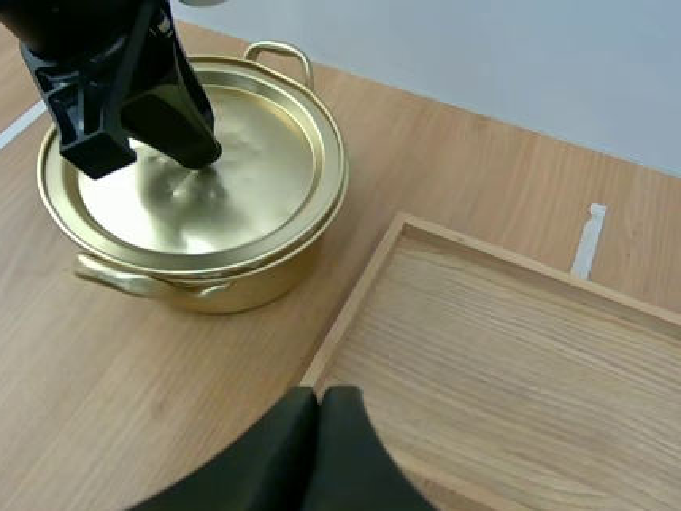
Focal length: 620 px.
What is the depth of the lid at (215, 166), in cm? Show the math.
Physical span ≈ 17.1 cm
Opposite edges: (66, 232), (331, 116)
Span in pixels = √((331 − 66)² + (232 − 116)²) = 289 px
Depth = focal length × physical span / span in pixels = 620 × 17.1 / 289 = 36.7 cm
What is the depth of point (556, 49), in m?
0.448
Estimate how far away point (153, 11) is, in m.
0.263
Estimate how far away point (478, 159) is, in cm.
48.8
